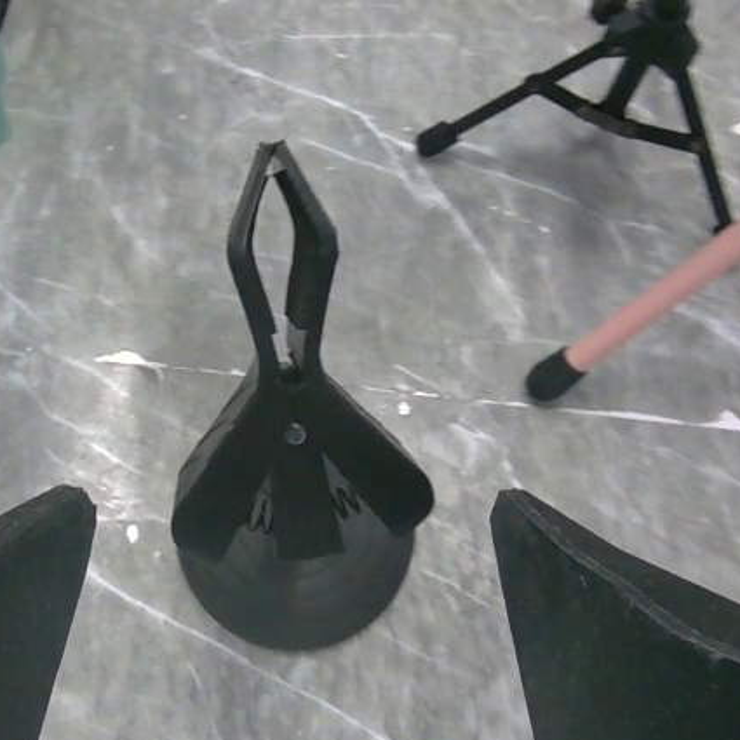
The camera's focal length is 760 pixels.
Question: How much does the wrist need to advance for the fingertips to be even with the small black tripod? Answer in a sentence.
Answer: The remaining forward travel before the fingers are even with the small black tripod is 10.7 inches.

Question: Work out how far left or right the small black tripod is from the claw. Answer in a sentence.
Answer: The lateral offset of the small black tripod from the gripper fingertips is 6.4 inches right.

